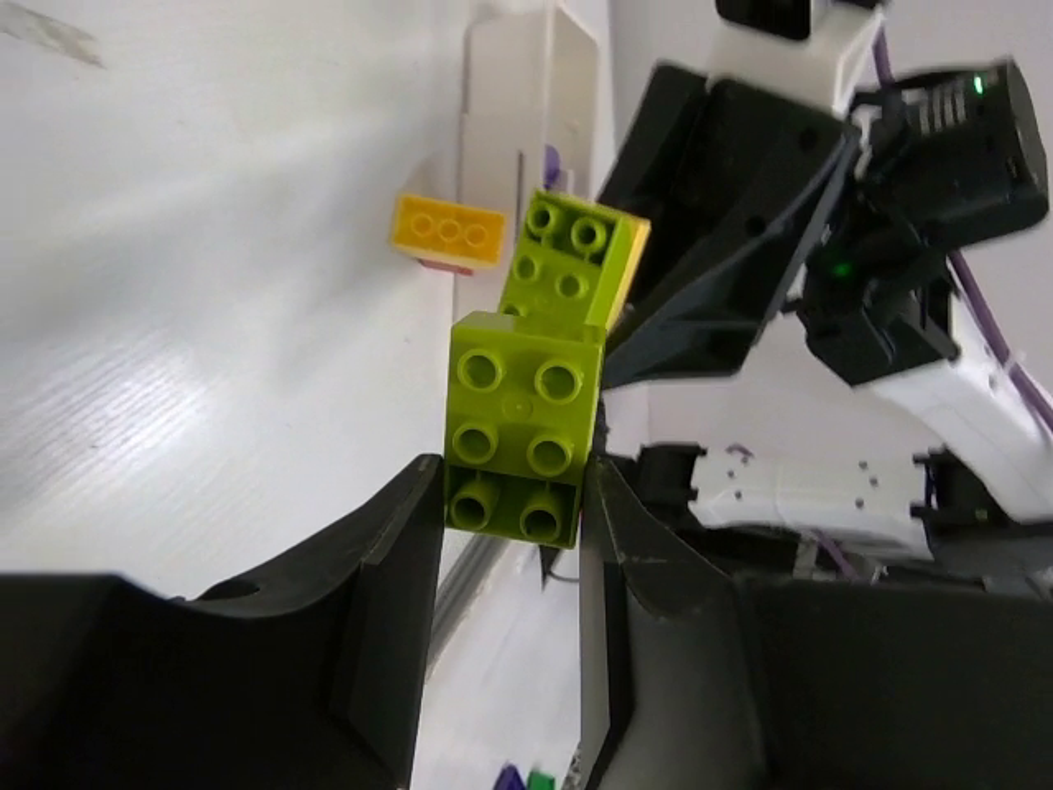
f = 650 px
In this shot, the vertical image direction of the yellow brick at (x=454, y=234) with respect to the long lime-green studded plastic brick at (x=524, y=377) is up.
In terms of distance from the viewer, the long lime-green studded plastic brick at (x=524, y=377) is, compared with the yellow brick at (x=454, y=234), closer.
